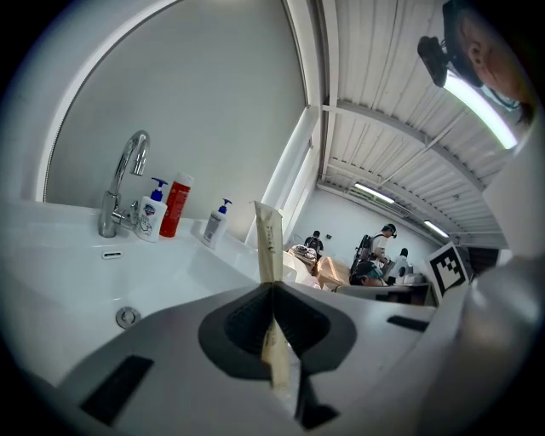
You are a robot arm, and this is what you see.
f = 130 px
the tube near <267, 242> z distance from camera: 0.11 m
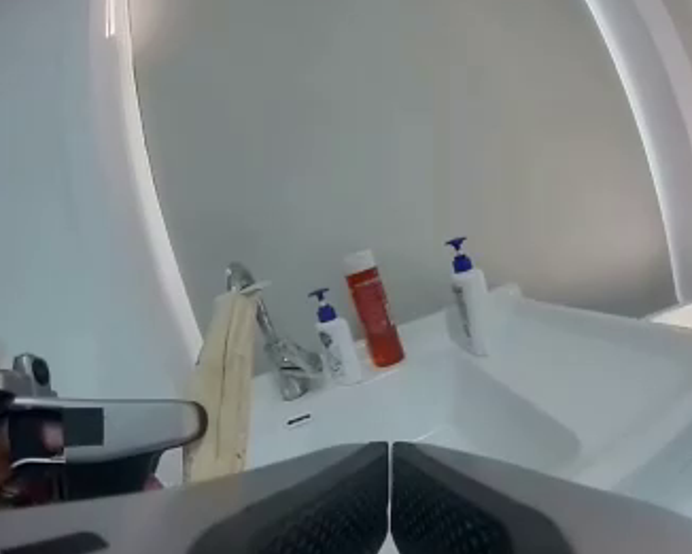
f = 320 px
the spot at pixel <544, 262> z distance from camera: 0.80 m
